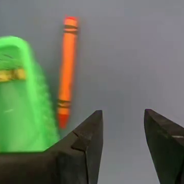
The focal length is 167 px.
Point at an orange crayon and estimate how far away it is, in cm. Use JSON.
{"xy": [66, 72], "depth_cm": 14.0}
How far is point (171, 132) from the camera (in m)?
0.073
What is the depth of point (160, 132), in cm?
7.9
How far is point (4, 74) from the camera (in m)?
0.129
